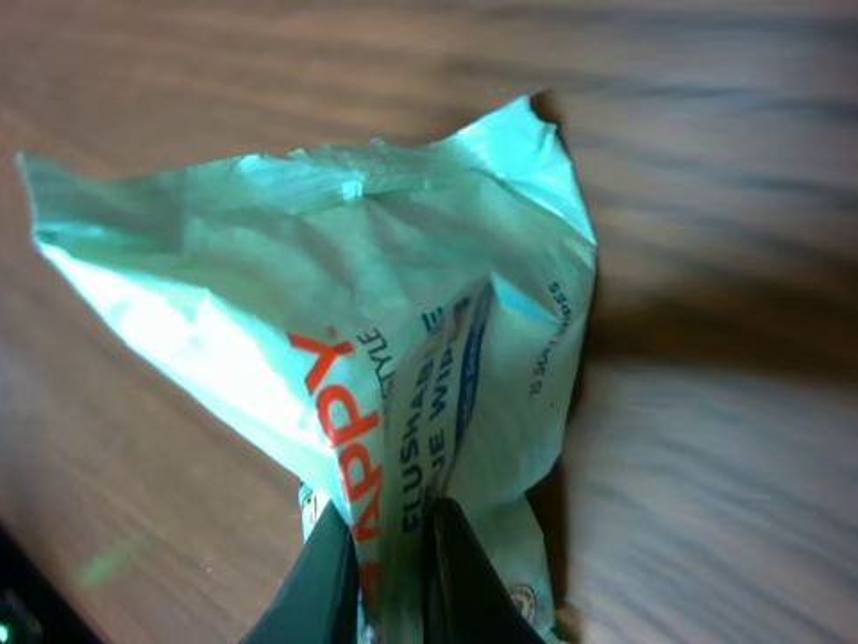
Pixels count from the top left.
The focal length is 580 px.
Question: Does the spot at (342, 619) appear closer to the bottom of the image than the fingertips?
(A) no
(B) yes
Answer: B

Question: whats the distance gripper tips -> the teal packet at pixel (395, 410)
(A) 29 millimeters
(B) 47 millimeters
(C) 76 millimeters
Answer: A

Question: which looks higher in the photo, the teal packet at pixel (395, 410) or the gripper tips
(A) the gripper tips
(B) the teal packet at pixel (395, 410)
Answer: B

